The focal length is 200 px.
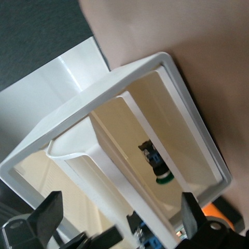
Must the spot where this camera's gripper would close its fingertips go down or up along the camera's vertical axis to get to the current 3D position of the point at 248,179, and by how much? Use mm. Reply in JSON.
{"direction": "down", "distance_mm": 28}

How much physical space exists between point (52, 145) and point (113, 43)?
0.379 metres

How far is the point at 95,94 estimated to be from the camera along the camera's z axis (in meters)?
0.315

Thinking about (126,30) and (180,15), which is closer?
(180,15)

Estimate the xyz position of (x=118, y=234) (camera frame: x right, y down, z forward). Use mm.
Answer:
(-8, 165, 299)

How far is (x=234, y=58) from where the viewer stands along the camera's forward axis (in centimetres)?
19.6

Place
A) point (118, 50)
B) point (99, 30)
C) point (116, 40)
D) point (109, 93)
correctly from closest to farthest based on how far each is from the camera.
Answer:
point (109, 93)
point (116, 40)
point (118, 50)
point (99, 30)

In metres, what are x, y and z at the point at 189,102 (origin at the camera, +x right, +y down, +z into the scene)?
(0.104, -0.034, 0.315)

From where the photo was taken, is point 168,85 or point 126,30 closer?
point 168,85

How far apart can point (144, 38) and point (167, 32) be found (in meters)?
0.088

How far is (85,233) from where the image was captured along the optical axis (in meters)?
0.314

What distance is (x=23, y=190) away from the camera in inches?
11.31

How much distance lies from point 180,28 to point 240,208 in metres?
0.404

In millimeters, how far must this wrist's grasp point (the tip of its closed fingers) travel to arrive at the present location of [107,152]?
43

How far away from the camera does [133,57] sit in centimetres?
46.5

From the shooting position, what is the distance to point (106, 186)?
0.309m

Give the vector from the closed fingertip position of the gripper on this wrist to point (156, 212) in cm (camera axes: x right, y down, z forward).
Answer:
(3.6, 3.0, 4.6)

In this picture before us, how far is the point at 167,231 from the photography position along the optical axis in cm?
21.7

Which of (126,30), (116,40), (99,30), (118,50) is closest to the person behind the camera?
(126,30)

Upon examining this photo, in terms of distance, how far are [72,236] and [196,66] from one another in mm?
338

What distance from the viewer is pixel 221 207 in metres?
0.492

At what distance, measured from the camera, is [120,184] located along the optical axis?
0.182 meters

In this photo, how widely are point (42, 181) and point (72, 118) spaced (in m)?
0.145

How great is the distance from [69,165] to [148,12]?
0.808 ft

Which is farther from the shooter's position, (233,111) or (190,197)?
(233,111)

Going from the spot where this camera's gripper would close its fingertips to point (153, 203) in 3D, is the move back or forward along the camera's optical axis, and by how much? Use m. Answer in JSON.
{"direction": "forward", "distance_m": 0.054}

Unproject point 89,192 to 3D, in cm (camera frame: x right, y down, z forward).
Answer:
(-5.2, 10.2, 30.0)
